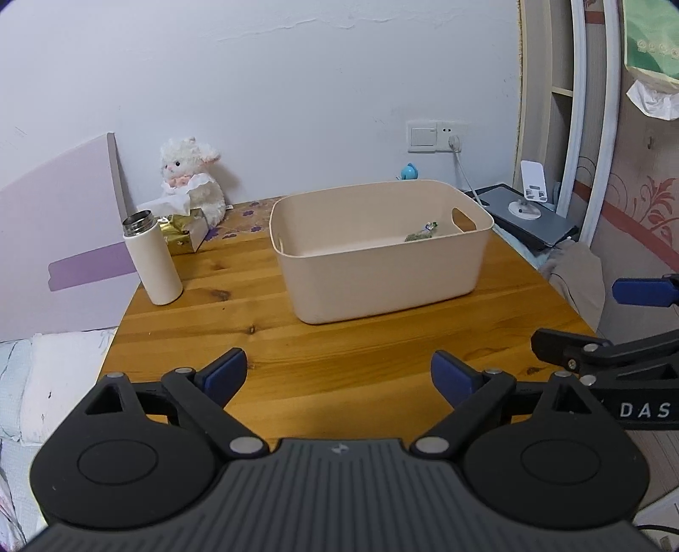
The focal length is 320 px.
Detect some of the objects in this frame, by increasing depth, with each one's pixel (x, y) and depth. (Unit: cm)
white thermos bottle: [147, 246], 41.4 cm
beige plastic bin: [316, 246], 55.3 cm
tissue box: [182, 234], 59.1 cm
white plush toy: [185, 162], 62.0 cm
white phone stand: [534, 185], 67.0 cm
blue round toy: [410, 172], 76.9 cm
white wall socket: [444, 129], 78.7 cm

